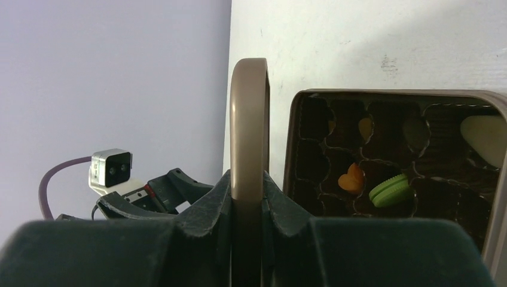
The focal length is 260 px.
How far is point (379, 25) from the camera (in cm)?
23.7
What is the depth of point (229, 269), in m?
0.095
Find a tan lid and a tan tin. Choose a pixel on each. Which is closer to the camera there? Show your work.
Tan lid: pixel (250, 119), depth ≈ 9.4 cm
Tan tin: pixel (391, 98), depth ≈ 16.7 cm
Compare the depths: 9.4 < 16.7
Closer: tan lid
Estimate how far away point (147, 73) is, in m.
0.643
